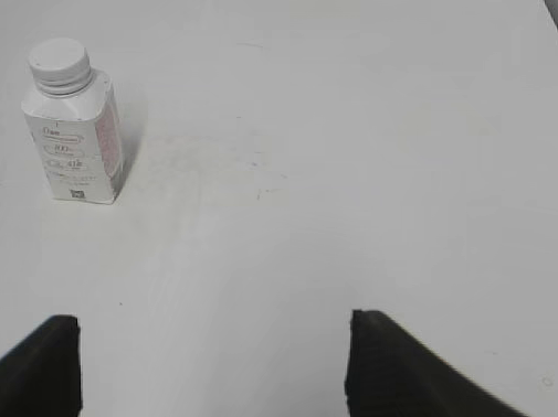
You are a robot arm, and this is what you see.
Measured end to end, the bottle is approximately 5.0 inches.
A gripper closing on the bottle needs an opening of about 2.5 inches.
